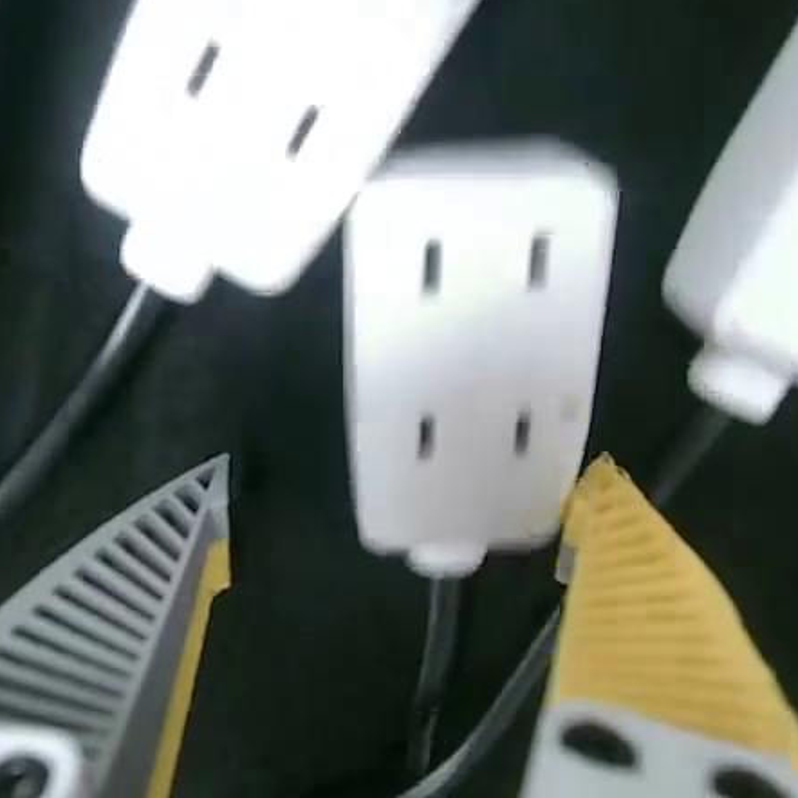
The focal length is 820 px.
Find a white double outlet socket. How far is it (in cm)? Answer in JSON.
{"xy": [481, 347], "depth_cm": 10.9}
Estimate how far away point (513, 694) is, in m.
0.139
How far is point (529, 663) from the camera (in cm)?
13.7
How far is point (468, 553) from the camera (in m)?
0.122
